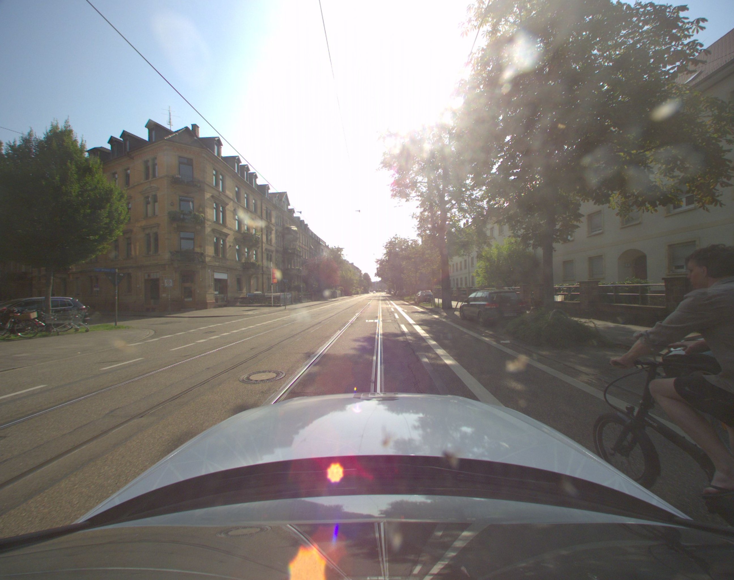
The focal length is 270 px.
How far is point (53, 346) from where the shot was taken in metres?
9.45

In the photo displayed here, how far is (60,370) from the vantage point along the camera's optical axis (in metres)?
6.25

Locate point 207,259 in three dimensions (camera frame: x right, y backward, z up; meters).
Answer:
(-16.41, -27.41, 2.87)

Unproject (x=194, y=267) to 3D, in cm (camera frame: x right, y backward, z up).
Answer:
(-1653, -2555, 188)

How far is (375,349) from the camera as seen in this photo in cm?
762

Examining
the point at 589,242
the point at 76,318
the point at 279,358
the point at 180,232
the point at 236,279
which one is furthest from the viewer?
the point at 236,279

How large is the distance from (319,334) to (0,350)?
10.1 meters

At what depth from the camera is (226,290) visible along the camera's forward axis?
3071 cm

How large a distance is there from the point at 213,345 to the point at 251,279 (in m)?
30.3

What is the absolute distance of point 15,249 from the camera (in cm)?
1093

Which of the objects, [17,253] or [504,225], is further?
[17,253]

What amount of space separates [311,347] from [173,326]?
1257 centimetres

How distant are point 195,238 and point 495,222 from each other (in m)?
27.6

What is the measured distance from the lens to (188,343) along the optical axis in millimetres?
9463

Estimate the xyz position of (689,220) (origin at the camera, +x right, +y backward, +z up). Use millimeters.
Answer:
(15154, -13128, 3194)

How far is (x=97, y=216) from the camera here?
39.1ft

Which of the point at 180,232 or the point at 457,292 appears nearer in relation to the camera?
the point at 180,232

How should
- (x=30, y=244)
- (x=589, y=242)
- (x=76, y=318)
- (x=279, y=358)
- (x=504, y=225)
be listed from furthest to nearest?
(x=589, y=242), (x=76, y=318), (x=30, y=244), (x=504, y=225), (x=279, y=358)

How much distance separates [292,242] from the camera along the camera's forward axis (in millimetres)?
52734

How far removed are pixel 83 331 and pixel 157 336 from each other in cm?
328

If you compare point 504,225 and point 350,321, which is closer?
point 504,225

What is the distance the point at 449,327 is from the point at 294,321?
9.17m

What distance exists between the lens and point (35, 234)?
424 inches
